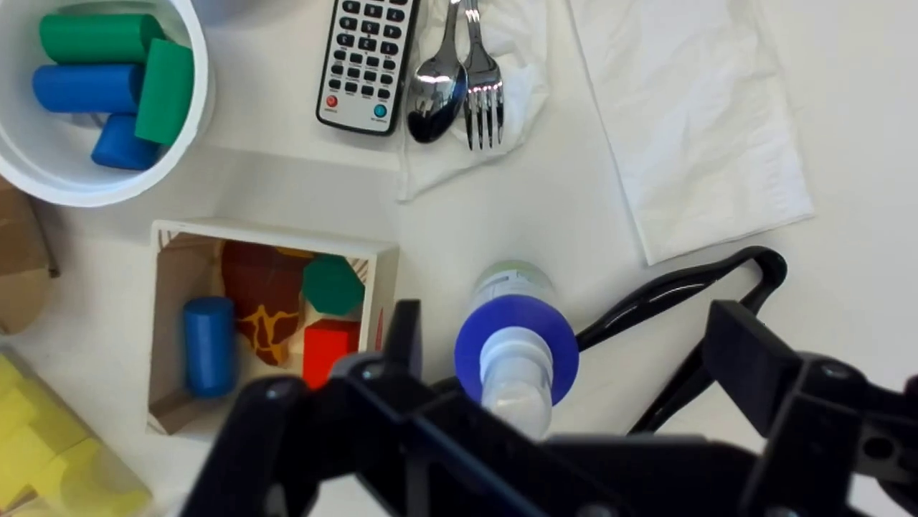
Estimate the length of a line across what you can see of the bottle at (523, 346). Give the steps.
True size ≈ 5.0 cm
Opposite edges: (468, 316), (575, 375)
Size in pixels = √((575 - 468)² + (375 - 316)²) = 122 px
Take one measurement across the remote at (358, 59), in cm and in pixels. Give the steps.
True size ≈ 5.0 cm
Opposite edges: (326, 53), (404, 69)
Size in pixels = √((404 - 326)² + (69 - 53)²) = 80 px
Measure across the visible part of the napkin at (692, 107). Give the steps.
True size ≈ 11.0 cm
Opposite edges: (606, 133), (782, 81)
Size in pixels = √((782 - 606)² + (133 - 81)²) = 184 px
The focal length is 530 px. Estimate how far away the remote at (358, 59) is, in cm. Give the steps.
Distance = focal length · true size / size in pixels = 530 · 5.0 / 80 = 33.1 cm
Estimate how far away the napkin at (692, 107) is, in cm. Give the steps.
Distance = focal length · true size / size in pixels = 530 · 11.0 / 184 = 31.7 cm
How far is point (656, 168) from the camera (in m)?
0.336
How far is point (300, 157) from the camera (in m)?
0.354
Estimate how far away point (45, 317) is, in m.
0.381
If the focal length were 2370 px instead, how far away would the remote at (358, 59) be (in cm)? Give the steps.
Distance = focal length · true size / size in pixels = 2370 · 5.0 / 80 = 148.1 cm
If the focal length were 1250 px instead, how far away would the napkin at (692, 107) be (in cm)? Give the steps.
Distance = focal length · true size / size in pixels = 1250 · 11.0 / 184 = 74.7 cm
